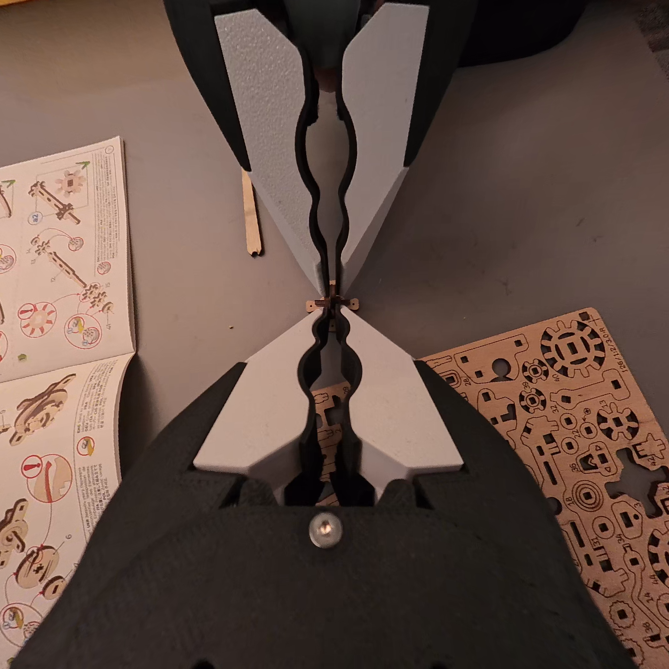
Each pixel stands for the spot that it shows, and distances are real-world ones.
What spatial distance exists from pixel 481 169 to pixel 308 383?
0.552 feet

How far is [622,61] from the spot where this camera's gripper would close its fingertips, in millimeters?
245

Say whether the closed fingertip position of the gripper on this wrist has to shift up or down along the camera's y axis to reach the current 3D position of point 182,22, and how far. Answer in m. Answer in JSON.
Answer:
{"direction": "up", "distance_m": 0.079}

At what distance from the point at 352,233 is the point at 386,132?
3.6cm

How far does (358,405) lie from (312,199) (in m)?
0.08

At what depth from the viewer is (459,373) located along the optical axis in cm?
14.5

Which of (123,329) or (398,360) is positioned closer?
(398,360)

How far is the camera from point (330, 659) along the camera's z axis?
0.04m

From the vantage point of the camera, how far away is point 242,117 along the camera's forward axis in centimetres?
9.8

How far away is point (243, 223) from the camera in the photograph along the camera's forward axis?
0.17m

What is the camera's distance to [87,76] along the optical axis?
208mm

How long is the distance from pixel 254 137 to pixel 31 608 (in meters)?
0.23

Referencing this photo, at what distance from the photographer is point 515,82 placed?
0.18 meters

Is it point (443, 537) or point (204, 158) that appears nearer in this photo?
point (443, 537)

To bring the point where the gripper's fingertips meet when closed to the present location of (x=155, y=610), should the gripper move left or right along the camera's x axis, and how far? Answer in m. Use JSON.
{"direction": "left", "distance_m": 0.026}

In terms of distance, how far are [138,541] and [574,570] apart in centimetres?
7.8

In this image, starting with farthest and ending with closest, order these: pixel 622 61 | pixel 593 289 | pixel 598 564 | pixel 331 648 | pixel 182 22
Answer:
1. pixel 622 61
2. pixel 593 289
3. pixel 598 564
4. pixel 182 22
5. pixel 331 648

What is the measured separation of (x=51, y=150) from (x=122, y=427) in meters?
0.20

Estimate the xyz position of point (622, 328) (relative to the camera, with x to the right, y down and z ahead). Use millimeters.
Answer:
(149, -3, 145)

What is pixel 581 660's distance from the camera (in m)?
0.04

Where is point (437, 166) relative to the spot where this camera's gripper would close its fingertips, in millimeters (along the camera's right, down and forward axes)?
(64, -89, 20)

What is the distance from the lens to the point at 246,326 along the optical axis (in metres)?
0.16

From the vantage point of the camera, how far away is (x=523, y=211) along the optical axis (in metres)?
0.16

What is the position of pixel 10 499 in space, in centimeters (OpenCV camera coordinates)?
(-15.3, 7.8, 13.3)

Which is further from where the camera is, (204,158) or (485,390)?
(204,158)

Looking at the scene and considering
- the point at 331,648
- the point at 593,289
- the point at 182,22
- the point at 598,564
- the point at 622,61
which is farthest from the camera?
the point at 622,61

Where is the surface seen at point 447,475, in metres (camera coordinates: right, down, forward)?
(0.026, 0.032, 0.063)
